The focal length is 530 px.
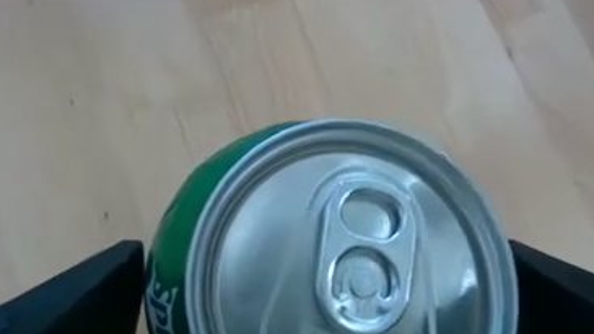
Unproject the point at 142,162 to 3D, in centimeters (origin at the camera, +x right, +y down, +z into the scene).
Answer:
(-6.0, -0.2, 20.2)

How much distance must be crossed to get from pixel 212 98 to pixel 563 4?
19.4 centimetres

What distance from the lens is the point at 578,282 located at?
3.37 inches

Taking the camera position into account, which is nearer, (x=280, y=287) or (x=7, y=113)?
(x=280, y=287)

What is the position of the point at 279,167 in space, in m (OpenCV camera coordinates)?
(-0.003, 0.000, 0.092)

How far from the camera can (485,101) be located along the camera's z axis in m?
0.25

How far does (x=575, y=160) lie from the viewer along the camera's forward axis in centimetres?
25.7

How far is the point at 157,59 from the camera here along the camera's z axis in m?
0.21

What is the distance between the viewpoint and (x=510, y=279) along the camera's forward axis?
0.311 feet

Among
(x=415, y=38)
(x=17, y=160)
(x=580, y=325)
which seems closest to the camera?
(x=580, y=325)

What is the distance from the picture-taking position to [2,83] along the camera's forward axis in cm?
19.5

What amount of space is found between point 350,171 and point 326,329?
27 mm

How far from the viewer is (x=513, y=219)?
23.9 cm

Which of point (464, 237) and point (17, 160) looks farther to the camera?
point (17, 160)

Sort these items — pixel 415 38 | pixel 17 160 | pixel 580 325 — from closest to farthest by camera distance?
pixel 580 325, pixel 17 160, pixel 415 38

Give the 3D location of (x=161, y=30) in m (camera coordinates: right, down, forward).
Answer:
(-0.057, -0.057, 0.218)

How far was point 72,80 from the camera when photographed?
0.665ft

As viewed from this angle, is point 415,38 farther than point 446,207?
Yes

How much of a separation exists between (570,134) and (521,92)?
3.1cm

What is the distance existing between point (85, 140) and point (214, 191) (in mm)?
129

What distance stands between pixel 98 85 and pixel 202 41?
0.05m

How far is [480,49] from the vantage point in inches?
10.22

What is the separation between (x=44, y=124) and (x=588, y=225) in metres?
0.24
